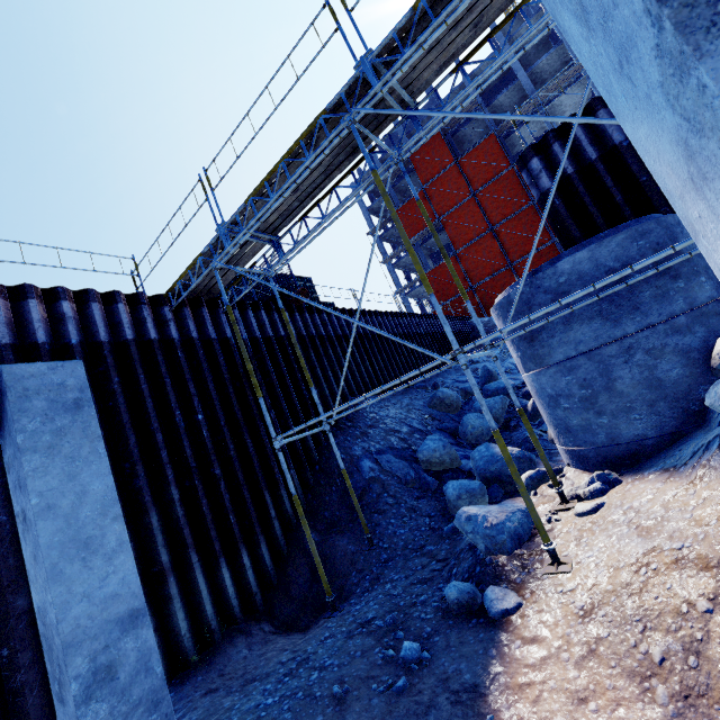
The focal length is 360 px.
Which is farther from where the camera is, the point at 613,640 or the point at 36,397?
the point at 36,397

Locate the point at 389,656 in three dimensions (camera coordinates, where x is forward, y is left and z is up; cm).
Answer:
(439, -36, -361)

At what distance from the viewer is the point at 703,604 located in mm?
2746

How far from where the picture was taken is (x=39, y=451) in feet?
10.4

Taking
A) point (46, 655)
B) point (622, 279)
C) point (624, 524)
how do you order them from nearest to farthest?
point (46, 655) < point (624, 524) < point (622, 279)

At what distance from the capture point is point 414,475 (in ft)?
31.6

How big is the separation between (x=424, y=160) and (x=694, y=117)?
42550mm

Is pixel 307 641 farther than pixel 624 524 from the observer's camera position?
Yes

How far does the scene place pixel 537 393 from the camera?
22.7 ft

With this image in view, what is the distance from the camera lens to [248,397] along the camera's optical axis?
31.3 ft

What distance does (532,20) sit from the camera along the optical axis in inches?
1310

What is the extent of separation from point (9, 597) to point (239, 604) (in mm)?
3711

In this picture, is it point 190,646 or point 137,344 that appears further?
point 137,344

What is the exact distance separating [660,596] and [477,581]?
2295 millimetres

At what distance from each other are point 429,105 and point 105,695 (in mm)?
53115

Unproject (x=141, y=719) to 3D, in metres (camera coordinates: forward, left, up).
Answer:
(2.95, 1.79, -2.94)

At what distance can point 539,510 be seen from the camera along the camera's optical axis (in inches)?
227

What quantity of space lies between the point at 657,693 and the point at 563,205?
913cm

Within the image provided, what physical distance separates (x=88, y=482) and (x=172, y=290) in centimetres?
668

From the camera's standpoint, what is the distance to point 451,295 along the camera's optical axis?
37.0m

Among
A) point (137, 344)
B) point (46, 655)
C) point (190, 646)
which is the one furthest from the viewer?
point (137, 344)

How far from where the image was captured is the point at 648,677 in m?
2.72

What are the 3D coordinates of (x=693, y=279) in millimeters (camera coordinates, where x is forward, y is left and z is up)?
(5375, -4980, 1201)
